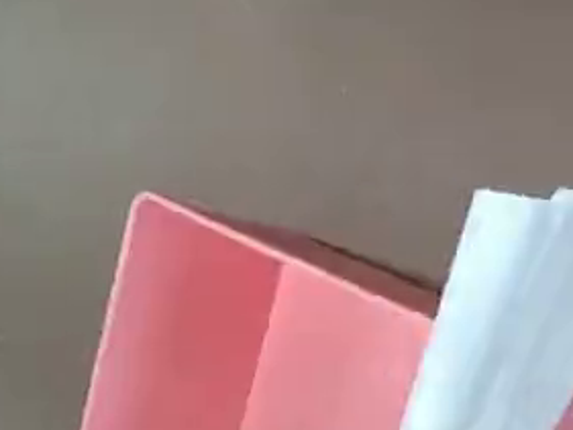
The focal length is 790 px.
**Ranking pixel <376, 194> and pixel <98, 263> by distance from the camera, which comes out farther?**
pixel <98, 263>

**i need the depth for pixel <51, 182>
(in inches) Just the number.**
28.7

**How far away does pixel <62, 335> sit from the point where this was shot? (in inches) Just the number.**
26.9

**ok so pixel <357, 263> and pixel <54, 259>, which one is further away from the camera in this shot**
pixel <54, 259>

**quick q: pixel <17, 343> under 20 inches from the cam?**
Nope.

